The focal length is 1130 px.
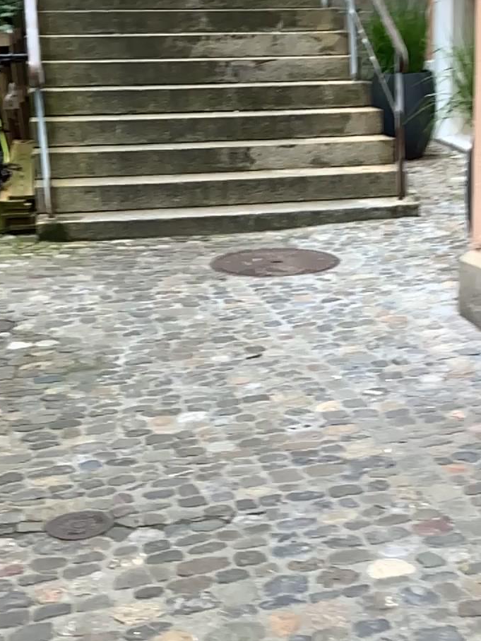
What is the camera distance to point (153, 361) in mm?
4553

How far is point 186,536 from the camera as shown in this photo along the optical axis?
10.3 feet

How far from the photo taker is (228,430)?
3.83 metres

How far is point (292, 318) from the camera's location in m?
4.99

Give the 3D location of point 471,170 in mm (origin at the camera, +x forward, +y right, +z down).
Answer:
(4661, 952, -616)

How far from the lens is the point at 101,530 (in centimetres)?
318

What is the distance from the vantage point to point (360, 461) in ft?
11.6

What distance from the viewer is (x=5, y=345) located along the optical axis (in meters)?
4.84

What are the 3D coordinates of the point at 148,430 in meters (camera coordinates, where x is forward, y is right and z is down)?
(3.87, -0.31, 0.37)

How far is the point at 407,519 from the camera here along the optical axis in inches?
124

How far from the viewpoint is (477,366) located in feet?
14.2
